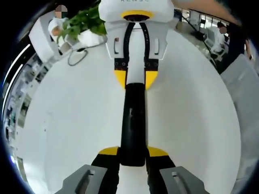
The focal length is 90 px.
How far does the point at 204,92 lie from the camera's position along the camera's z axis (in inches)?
6.12

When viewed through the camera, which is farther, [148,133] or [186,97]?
[186,97]

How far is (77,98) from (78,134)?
0.335 ft

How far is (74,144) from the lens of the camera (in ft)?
0.45

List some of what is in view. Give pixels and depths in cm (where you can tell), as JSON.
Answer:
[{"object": "looped grey cable", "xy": [77, 56]}, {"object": "long black remote control", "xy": [132, 121], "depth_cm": 12.8}, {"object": "potted green plant", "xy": [83, 22]}, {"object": "grey panel", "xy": [243, 89]}, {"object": "round white table", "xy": [69, 121], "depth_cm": 16.6}]

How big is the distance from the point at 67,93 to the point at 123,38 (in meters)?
0.24

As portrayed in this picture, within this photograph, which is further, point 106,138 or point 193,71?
point 193,71

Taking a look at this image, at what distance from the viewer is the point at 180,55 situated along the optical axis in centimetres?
23.7

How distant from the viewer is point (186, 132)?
12.5 centimetres

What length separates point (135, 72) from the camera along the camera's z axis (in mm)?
209

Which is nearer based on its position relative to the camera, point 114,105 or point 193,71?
point 114,105

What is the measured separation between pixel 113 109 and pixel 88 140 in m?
0.08

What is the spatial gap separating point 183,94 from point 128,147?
0.15m

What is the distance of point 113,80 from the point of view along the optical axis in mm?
206

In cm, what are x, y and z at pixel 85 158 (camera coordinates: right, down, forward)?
(-9.3, 10.4, 12.3)

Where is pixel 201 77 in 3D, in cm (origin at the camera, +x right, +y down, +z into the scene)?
(19.1, -7.7, 17.9)

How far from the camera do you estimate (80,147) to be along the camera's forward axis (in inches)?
5.26

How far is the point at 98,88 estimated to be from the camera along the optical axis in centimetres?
20.2
